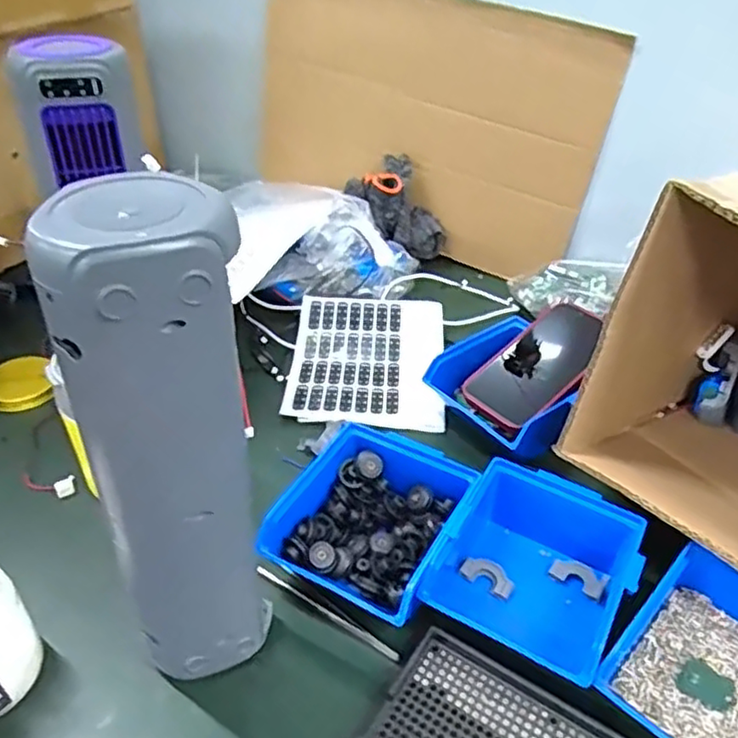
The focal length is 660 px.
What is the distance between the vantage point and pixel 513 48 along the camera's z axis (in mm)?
744

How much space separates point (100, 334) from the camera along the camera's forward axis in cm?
26.9

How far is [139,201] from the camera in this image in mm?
287

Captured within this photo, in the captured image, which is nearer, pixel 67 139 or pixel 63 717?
pixel 63 717

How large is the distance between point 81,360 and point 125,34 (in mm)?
791

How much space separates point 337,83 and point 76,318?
2.212 ft

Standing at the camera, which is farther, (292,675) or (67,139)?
(67,139)

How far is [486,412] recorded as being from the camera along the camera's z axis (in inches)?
23.62

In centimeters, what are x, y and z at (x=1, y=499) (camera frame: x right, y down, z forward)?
(-32.1, 11.4, 57.7)

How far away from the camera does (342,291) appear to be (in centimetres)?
79.9

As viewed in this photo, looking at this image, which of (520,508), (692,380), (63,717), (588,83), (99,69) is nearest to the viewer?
(63,717)

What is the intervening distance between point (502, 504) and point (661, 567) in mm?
142

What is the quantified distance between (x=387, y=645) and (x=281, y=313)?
416 millimetres

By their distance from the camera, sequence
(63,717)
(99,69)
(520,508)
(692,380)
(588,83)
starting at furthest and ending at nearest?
1. (588,83)
2. (692,380)
3. (520,508)
4. (99,69)
5. (63,717)

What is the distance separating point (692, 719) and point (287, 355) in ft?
1.599

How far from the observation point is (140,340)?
0.275m

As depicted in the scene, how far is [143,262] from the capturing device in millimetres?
255

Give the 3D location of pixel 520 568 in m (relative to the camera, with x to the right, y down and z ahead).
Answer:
(0.116, 0.152, 0.504)

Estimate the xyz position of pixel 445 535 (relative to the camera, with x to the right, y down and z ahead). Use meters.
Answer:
(0.052, 0.114, 0.452)

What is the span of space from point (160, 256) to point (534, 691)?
350 mm

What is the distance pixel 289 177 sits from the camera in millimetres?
930

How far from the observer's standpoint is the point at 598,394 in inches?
19.42

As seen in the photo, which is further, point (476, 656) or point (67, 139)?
point (67, 139)
